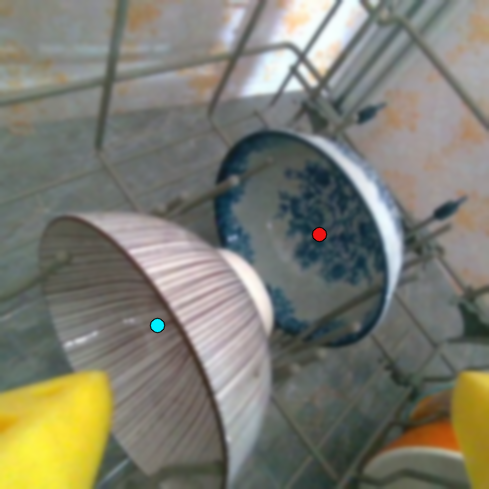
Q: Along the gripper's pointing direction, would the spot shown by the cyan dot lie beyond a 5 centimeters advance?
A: Yes.
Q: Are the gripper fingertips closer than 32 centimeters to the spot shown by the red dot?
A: Yes.
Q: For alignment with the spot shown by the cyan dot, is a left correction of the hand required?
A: Yes.
